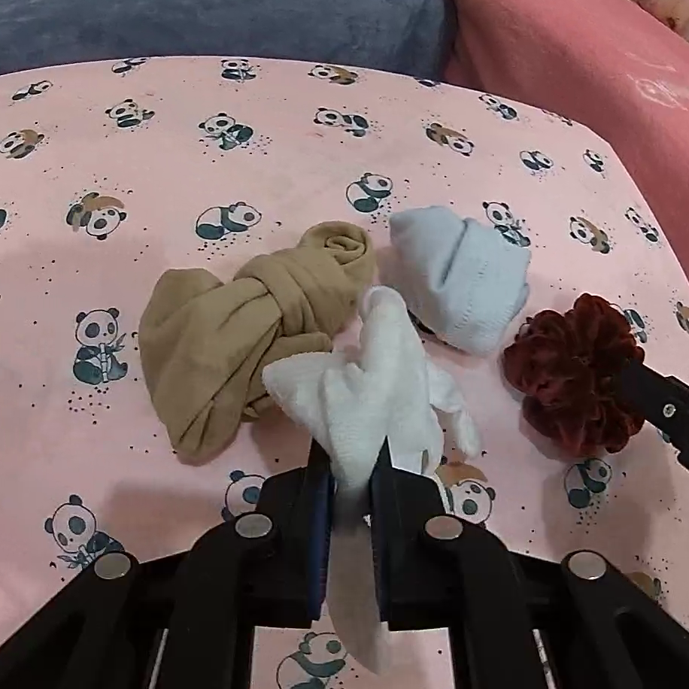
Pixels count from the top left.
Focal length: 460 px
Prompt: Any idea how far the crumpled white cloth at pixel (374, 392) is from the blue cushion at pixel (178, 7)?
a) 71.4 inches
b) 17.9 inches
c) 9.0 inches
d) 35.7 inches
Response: b) 17.9 inches

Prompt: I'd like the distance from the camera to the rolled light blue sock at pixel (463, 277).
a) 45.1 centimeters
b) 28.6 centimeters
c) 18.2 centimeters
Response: c) 18.2 centimeters

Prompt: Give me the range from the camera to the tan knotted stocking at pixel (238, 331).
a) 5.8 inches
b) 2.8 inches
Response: a) 5.8 inches

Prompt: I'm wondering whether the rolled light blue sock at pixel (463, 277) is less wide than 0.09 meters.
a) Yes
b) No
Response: a) Yes

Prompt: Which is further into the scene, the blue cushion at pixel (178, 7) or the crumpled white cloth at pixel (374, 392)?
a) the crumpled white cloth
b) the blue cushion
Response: b) the blue cushion

